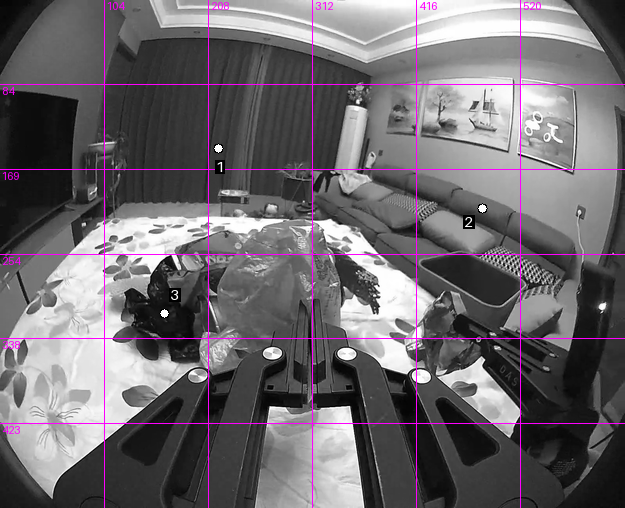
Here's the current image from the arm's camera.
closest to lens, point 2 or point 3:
Point 3.
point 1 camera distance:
2.9 m.
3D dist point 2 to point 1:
3.2 m.
